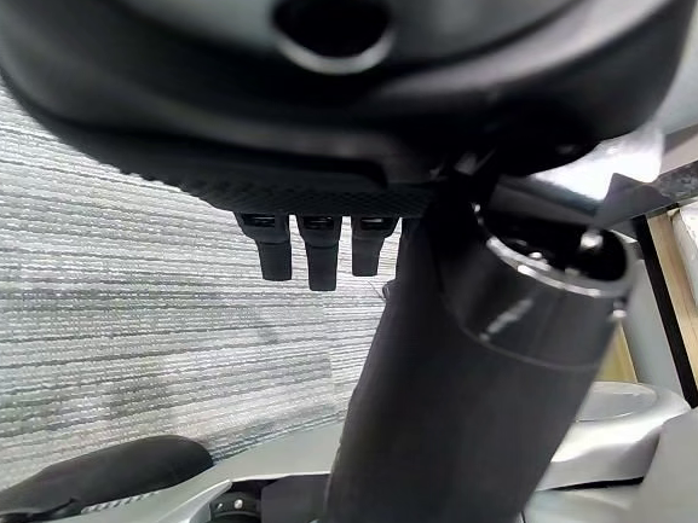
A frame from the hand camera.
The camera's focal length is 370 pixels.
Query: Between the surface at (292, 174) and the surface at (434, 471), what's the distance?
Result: about 6.0 cm
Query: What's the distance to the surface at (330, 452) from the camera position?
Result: about 16.0 cm
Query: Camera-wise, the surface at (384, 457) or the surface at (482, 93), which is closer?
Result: the surface at (482, 93)
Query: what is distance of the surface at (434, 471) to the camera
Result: about 6.5 cm
